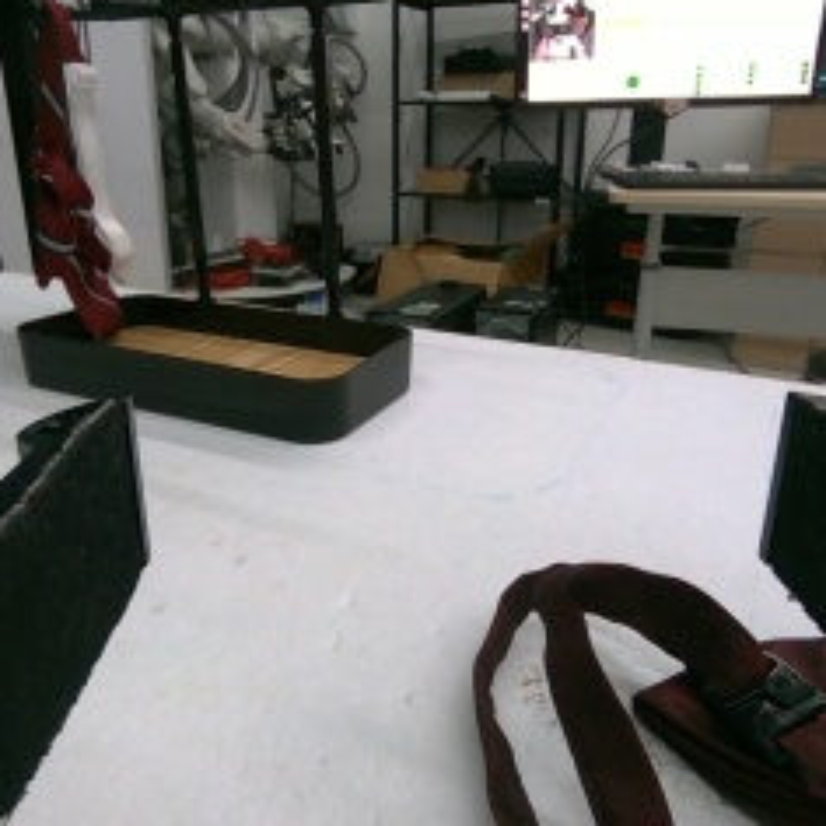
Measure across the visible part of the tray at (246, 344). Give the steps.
True span ≈ 20.1 cm
Opposite edges: (17, 338), (402, 391)
Span in the image = √((402 − 17)² + (391 − 338)²) = 389 px
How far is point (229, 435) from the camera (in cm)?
34.1
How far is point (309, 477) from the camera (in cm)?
30.1
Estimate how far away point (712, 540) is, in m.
0.254
